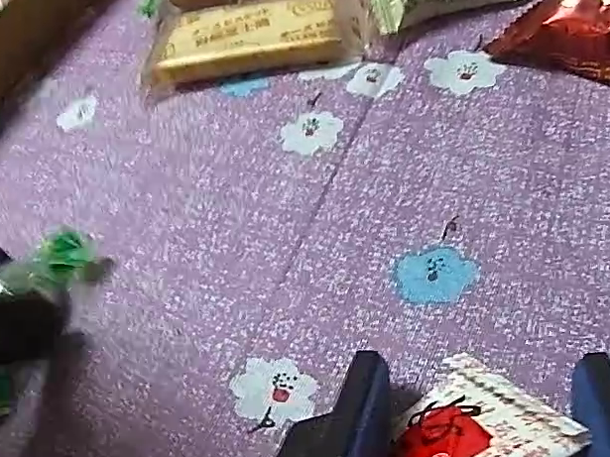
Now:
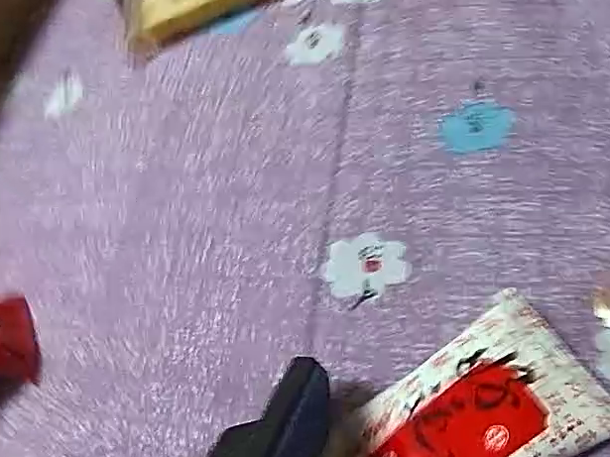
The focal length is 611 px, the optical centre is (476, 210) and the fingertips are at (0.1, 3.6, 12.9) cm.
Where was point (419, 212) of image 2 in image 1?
[343, 353]
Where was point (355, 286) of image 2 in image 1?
[258, 411]
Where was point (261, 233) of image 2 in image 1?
[193, 322]
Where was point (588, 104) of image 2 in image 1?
[563, 278]
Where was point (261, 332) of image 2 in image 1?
[161, 423]
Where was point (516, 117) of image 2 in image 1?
[480, 274]
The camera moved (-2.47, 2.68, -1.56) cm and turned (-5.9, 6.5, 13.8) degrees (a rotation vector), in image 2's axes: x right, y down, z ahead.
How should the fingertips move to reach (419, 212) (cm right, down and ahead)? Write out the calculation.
Same point in image 1: (343, 353)
Lens distortion: small
Corrected for the turn = (343, 353) rotated by (5.9, -6.5, -13.8) degrees = (304, 327)
Shift in x = 304 - 419 = -115 px
Pixels from centre = 304 - 476 = -172 px
Depth = (focal length · move right - pixels from centre · move ahead) / shift = (611 · (-2.47) - (-172) · (-1.56)) / (-115) = (-1509.17 - 268.32) / (-115) = -1777.49 / (-115) = 15.5 cm
Right of the camera = (x - centre x) · depth / focal length = (419 - 476) · 15.5 / 611 = -1.4 cm
Down from the camera = (y - centre y) · depth / focal length = (212 - 210) · 15.5 / 611 = 0.1 cm
From the fingertips = (right, down, depth) - fingertips = (-1.4, 0.1, 15.5) - (0.1, 3.6, 12.9) = (-1.5, -3.5, 2.6) cm
Would the fingertips close on that exact spot? no
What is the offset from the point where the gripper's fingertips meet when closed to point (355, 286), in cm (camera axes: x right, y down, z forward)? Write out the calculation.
Same point in image 1: (258, 411)
Lens distortion: too large to triangulate
Depth by eye ≈ 14.2 cm
Right of the camera = (x - centre x) · depth / focal length = (355 - 476) · 14.2 / 611 = -2.8 cm
Down from the camera = (y - centre y) · depth / focal length = (286 - 210) · 14.2 / 611 = 1.8 cm
From the fingertips = (right, down, depth) - fingertips = (-2.8, 1.8, 14.2) - (0.1, 3.6, 12.9) = (-2.9, -1.8, 1.3) cm
Would the fingertips close on that exact spot? no
